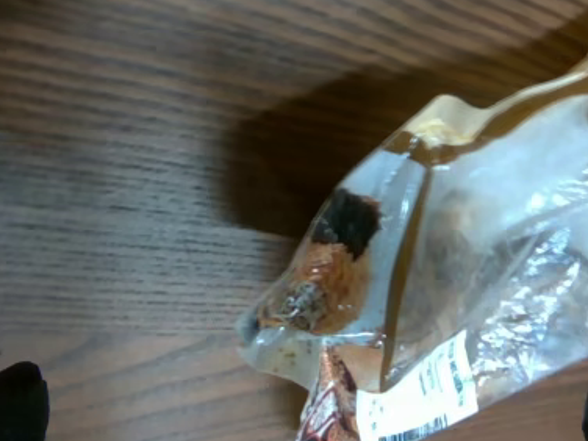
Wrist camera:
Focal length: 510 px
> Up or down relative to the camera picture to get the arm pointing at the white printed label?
down
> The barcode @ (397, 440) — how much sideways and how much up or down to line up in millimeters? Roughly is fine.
27 to the right, then 50 down
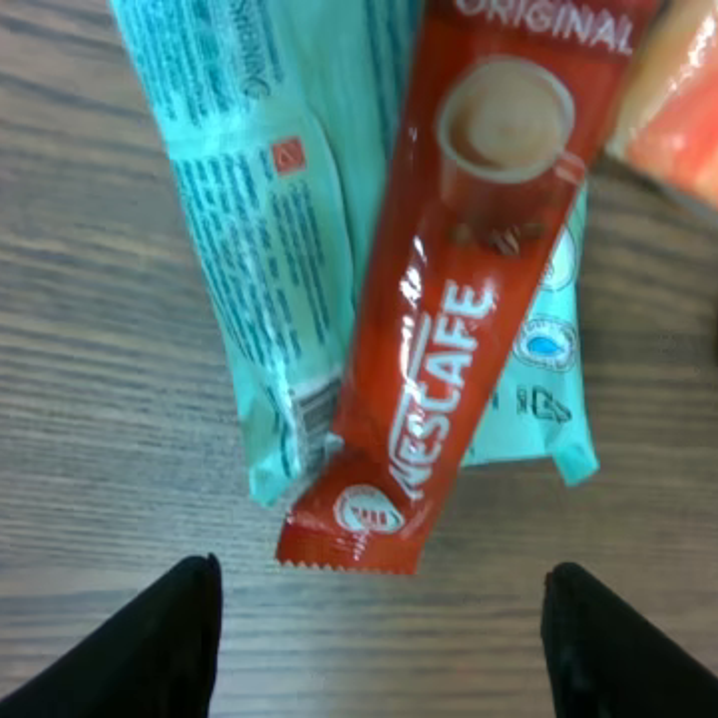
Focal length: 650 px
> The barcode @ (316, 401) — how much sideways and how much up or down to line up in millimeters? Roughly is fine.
15 to the left, then 8 up
